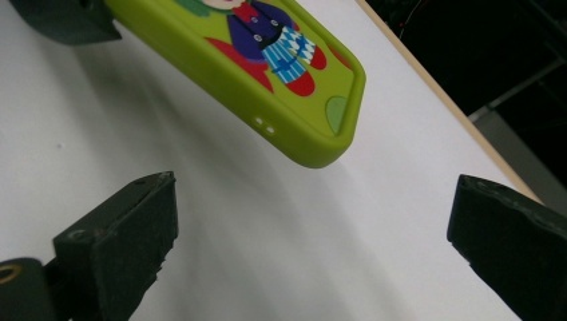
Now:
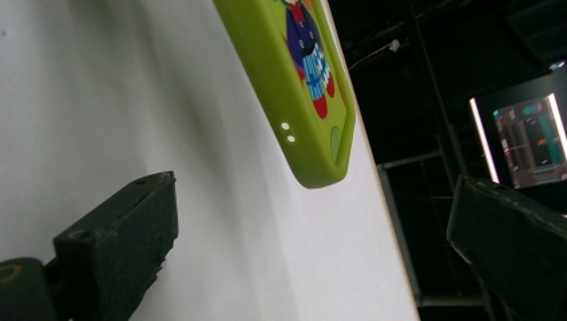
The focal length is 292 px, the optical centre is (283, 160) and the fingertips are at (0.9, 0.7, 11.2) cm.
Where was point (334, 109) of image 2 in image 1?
[329, 79]
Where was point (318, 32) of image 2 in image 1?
[287, 14]
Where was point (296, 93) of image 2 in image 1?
[251, 89]
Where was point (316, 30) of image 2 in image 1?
[282, 14]
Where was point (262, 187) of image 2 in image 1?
[312, 174]
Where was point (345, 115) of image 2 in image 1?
[352, 79]
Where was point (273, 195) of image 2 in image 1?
[327, 178]
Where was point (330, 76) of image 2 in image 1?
[317, 49]
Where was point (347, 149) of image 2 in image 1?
[353, 113]
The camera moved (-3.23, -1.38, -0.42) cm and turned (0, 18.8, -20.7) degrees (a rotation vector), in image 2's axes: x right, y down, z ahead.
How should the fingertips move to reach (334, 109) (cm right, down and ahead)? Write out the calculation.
In image 1: (329, 79)
Lens distortion: small
With the camera's turn undone = (329, 79) rotated by (0, -18.8, 20.7) degrees = (260, 84)
Parallax in x = 260 − 334 = -74 px
Pixels from centre = 260 − 283 = -23 px
Depth = (focal length × move right − pixels from centre × move ahead) ÷ parallax = (292 × (-3.23) − (-23) × (-0.42)) ÷ (-74) = (-943.16 − 9.66) ÷ (-74) = -952.82 ÷ (-74) = 12.9 cm
Right of the camera = (x − centre x) × depth ÷ focal length = (334 − 283) × 12.9 ÷ 292 = 2.3 cm
Down from the camera = (y − centre y) × depth ÷ focal length = (109 − 160) × 12.9 ÷ 292 = -2.3 cm
Offset = (right, down, depth) − fingertips = (2.3, -2.3, 12.9) − (0.9, 0.7, 11.2) = (1.4, -3.0, 1.7) cm
If I closed now, would that point be between the fingertips? no
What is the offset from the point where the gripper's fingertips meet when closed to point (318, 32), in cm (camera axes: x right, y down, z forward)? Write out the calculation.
In image 1: (287, 14)
Lens distortion: small
With the camera's turn undone = (287, 14) rotated by (0, -18.8, 20.7) degrees = (244, 5)
Parallax in x = 244 − 318 = -74 px
Pixels from centre = 244 − 283 = -39 px
Depth = (focal length × move right − pixels from centre × move ahead) ÷ parallax = (292 × (-3.23) − (-39) × (-0.42)) ÷ (-74) = (-943.16 − 16.38) ÷ (-74) = -959.54 ÷ (-74) = 13.0 cm
Right of the camera = (x − centre x) × depth ÷ focal length = (318 − 283) × 13.0 ÷ 292 = 1.6 cm
Down from the camera = (y − centre y) × depth ÷ focal length = (32 − 160) × 13.0 ÷ 292 = -5.7 cm
Offset = (right, down, depth) − fingertips = (1.6, -5.7, 13.0) − (0.9, 0.7, 11.2) = (0.7, -6.4, 1.8) cm
If I closed now, would that point be between the fingertips? no
